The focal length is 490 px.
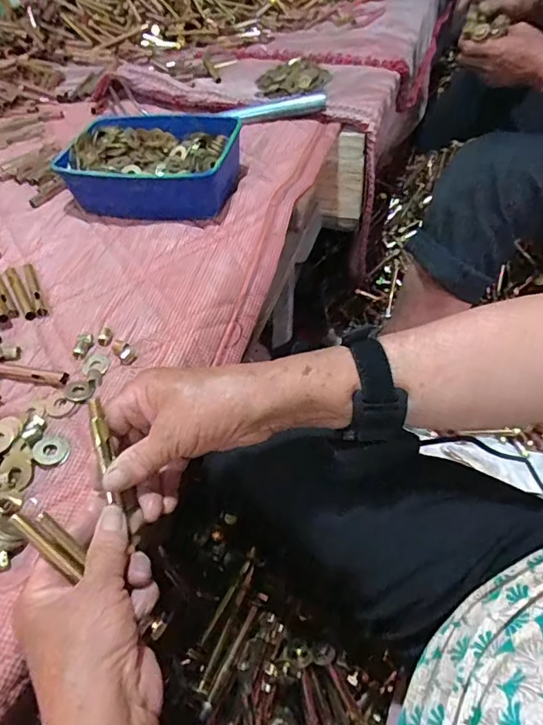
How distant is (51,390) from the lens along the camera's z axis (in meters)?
0.428

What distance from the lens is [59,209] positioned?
612mm

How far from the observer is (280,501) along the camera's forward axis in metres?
0.400

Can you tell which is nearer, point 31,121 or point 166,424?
point 166,424

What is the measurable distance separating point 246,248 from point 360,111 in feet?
1.228

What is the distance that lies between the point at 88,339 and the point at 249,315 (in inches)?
6.26

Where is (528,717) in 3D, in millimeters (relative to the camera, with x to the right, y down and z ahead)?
(126, 173, 240)

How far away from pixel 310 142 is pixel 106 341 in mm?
429

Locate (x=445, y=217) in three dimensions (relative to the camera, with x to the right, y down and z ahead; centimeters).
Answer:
(24.7, -20.6, 69.9)

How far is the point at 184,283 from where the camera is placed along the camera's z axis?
0.506 metres

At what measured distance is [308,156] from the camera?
0.688 meters

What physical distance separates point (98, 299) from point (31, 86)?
58.6 cm

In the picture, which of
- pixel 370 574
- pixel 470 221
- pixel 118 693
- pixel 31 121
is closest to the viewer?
pixel 118 693

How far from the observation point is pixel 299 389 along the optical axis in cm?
31.5

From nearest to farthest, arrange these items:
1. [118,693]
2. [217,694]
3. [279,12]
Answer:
[118,693]
[217,694]
[279,12]

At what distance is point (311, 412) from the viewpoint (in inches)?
12.87

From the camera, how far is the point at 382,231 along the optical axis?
3.600ft

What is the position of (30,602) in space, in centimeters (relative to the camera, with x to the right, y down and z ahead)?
(-13.6, 13.5, 27.7)

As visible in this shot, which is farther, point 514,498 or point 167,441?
point 514,498

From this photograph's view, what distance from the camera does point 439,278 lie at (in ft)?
2.505

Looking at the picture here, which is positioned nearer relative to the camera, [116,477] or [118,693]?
[118,693]

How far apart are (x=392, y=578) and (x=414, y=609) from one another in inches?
1.11

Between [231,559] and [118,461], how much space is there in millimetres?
262
